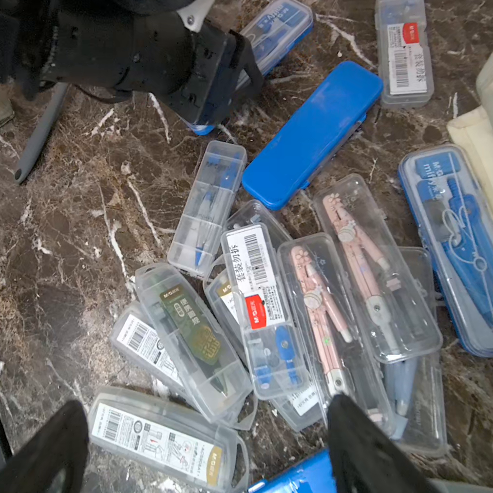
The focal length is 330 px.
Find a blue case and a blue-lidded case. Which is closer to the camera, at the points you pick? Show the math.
Blue case: pixel (315, 131), depth ≈ 31.1 cm
Blue-lidded case: pixel (484, 290), depth ≈ 24.3 cm
Compare the depths: 24.3 < 31.1
Closer: blue-lidded case
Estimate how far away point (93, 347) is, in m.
0.32
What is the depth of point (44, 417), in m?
0.31
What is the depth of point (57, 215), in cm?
36.9
